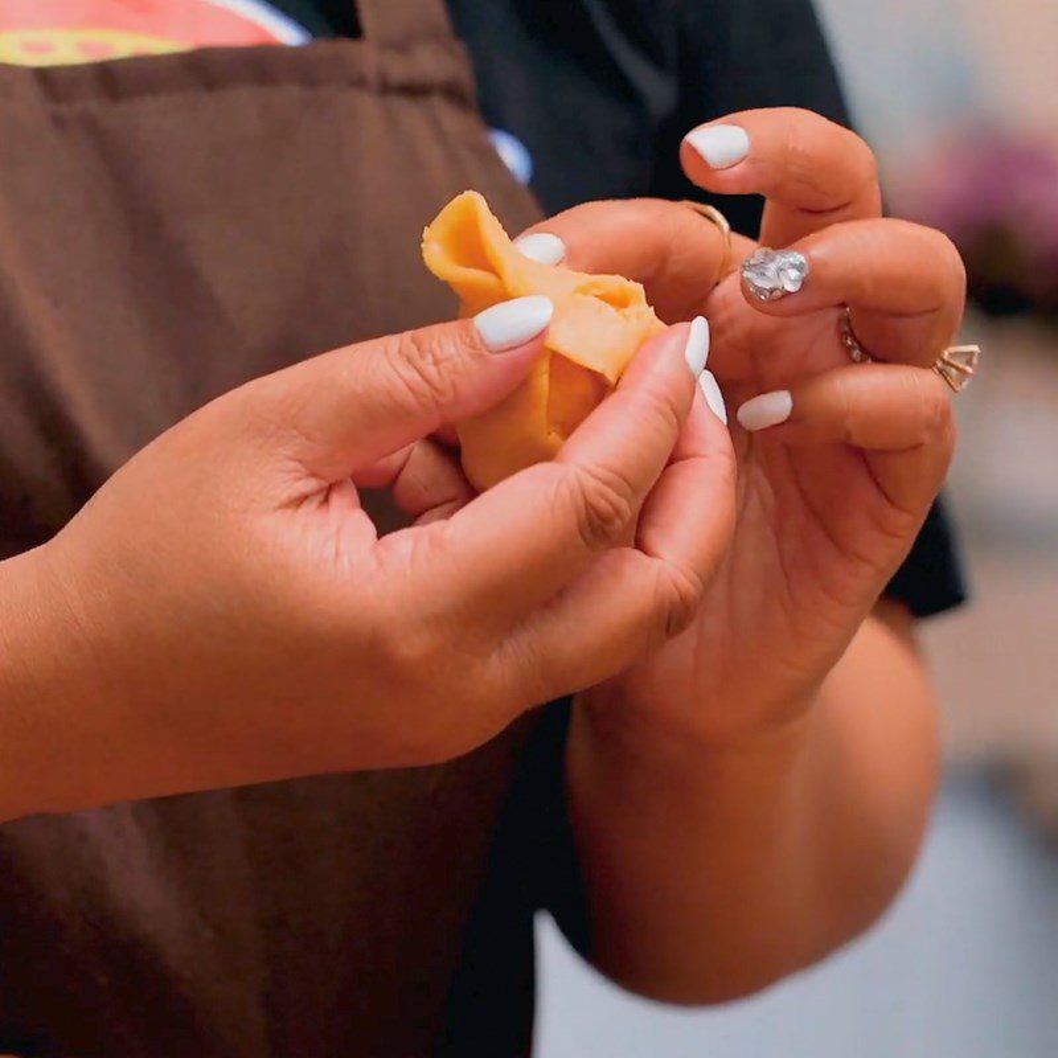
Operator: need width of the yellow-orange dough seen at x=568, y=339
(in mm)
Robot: Approximately 42 mm.
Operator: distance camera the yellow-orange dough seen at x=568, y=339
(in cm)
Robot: Close to 34.5 cm.
